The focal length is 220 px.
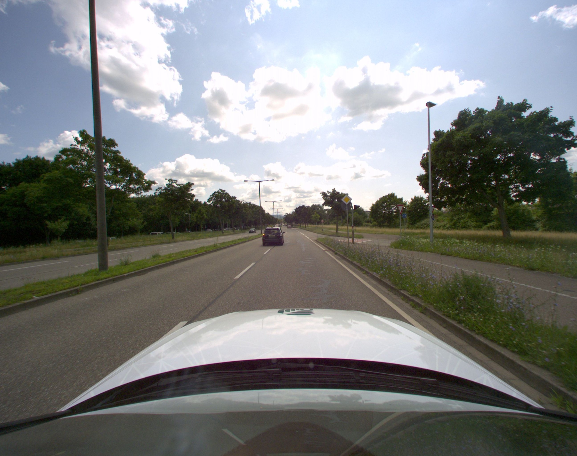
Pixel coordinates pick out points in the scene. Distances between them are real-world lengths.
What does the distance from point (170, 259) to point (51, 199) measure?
17.4m

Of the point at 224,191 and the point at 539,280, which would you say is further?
the point at 224,191

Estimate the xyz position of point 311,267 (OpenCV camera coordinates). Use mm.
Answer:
(717, 1555, 8321)

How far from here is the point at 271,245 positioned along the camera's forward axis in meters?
18.8

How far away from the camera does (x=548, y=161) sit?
17.0 meters

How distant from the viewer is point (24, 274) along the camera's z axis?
8.83 metres

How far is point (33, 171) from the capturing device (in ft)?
120

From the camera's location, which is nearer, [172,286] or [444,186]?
[172,286]

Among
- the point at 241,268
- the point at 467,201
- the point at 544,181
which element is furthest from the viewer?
the point at 467,201

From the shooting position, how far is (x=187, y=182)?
32.5 metres

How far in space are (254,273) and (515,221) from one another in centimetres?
5360

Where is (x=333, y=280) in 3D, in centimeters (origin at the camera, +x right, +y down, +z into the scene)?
(118, 152, 615)

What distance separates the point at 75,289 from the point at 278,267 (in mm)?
5703

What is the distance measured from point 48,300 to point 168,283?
226 cm

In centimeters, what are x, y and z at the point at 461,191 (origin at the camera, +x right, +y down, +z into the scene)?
(1626, -334, 2083)

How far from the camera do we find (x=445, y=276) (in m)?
3.92

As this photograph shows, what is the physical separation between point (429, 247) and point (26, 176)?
57.3 metres

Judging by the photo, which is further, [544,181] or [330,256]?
[544,181]

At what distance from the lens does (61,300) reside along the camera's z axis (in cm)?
483

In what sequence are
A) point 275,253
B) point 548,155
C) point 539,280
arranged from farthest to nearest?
1. point 548,155
2. point 275,253
3. point 539,280

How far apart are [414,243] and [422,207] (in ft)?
194

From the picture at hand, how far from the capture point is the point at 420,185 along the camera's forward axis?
21795 millimetres

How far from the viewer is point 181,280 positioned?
257 inches
